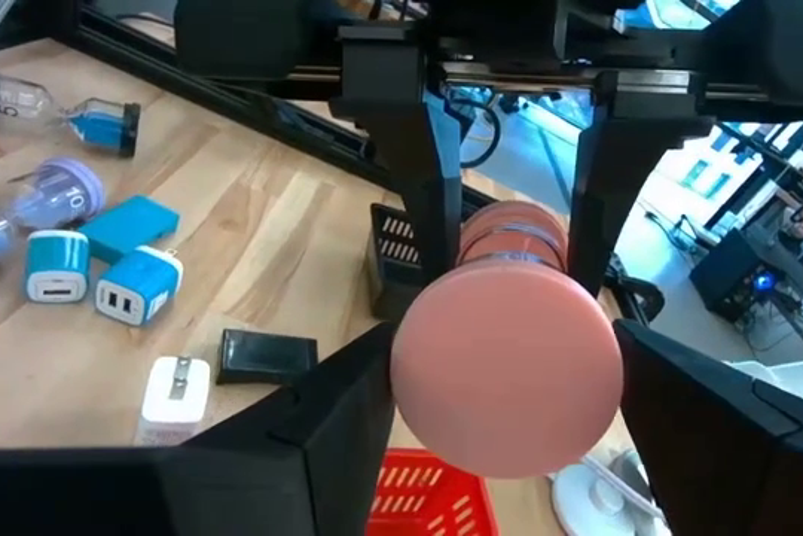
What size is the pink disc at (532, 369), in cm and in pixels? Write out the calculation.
Real size ≈ 4.3 cm
Edge pixels: (391, 369), (622, 369)
Size in pixels = 622 − 391 = 231 px
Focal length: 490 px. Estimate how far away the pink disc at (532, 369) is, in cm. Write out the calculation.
Distance from the camera = focal length × real size / size in pixels = 490 × 4.3 / 231 = 9.1 cm
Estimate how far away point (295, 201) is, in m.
0.487
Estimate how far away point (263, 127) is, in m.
0.552
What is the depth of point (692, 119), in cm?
12.5
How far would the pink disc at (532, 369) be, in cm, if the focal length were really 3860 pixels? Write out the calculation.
Distance from the camera = focal length × real size / size in pixels = 3860 × 4.3 / 231 = 71.9 cm
